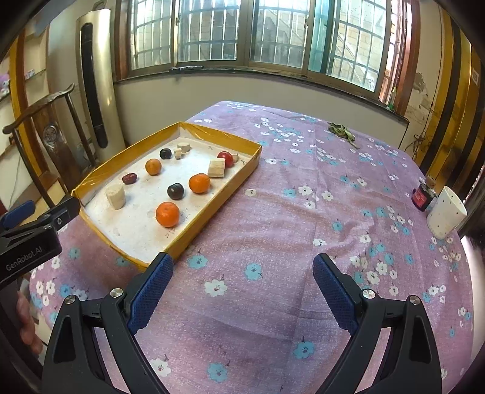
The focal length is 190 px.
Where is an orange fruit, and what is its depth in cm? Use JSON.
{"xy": [167, 214], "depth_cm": 23.6}
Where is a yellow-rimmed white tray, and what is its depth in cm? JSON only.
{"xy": [132, 230], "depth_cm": 23.7}
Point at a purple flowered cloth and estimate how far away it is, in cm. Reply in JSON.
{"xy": [243, 319], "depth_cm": 17.2}
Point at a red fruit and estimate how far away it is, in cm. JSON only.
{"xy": [224, 155], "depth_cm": 35.3}
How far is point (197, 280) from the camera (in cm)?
20.1
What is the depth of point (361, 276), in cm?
20.6
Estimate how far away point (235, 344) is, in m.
0.151
